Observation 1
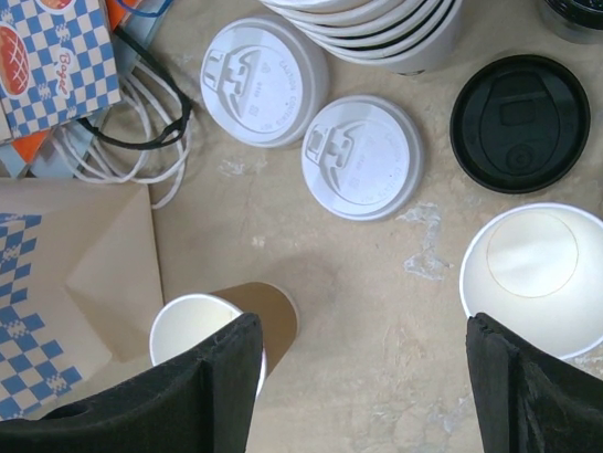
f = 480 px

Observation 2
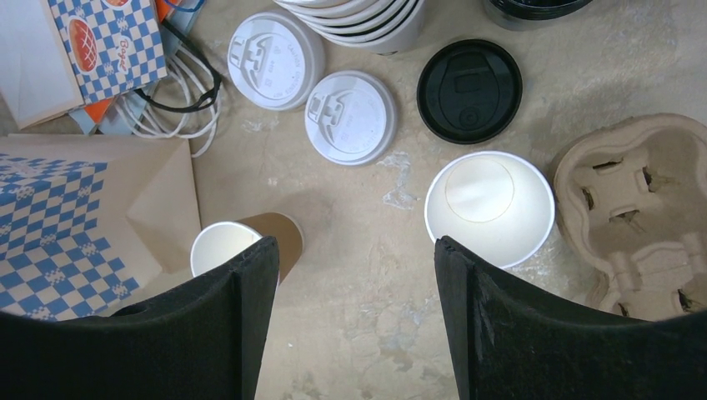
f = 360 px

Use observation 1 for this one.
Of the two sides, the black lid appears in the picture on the right.
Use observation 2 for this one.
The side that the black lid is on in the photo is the right.
